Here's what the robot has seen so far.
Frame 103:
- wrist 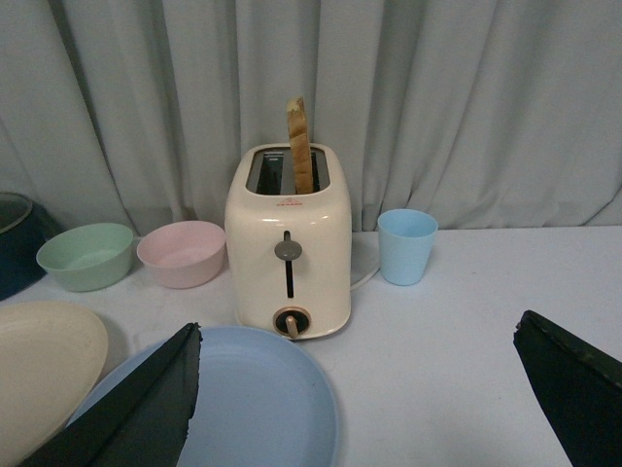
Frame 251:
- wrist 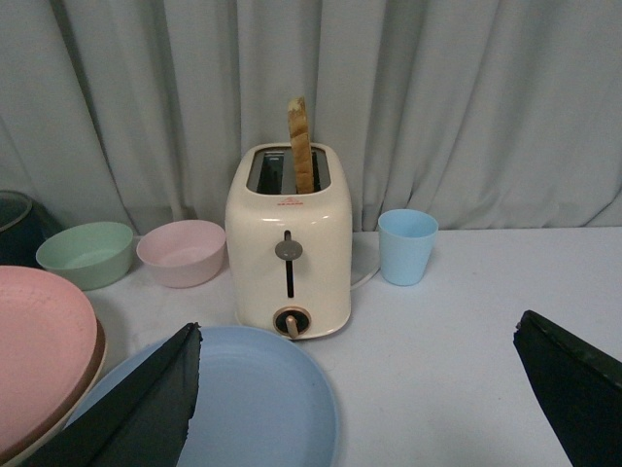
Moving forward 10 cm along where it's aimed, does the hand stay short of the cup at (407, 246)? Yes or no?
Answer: yes
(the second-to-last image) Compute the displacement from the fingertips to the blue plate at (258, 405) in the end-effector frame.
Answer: left: 5.8 cm, down: 25.1 cm, forward: 16.2 cm
